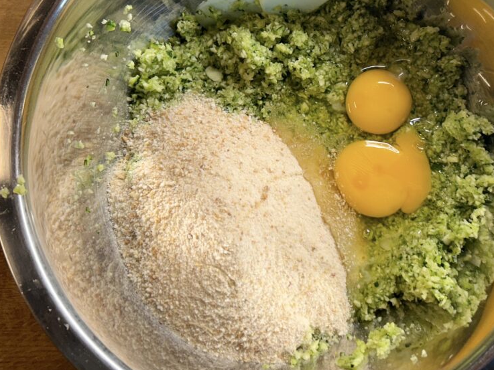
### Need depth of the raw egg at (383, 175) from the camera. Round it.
44 cm

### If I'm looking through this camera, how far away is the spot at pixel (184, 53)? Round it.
44 cm

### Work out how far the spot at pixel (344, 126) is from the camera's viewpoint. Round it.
46 cm

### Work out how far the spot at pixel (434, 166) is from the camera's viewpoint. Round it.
44 cm

